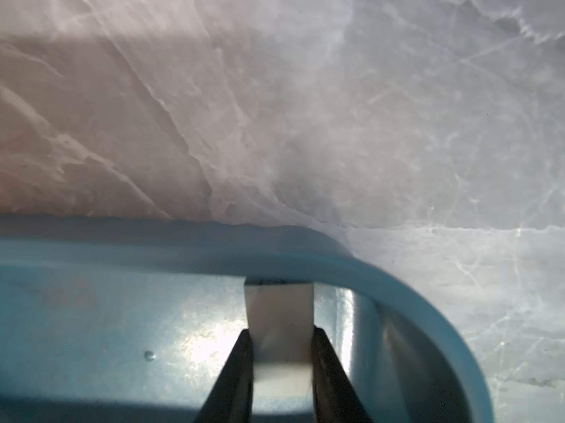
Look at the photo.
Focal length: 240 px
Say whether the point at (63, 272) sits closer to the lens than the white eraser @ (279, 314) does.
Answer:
No.
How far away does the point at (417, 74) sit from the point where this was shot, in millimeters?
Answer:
101 mm.
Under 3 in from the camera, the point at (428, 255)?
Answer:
No.
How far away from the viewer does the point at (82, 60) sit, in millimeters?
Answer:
105 mm.
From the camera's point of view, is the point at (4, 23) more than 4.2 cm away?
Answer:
Yes.
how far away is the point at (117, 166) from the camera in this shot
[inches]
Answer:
4.4 in.
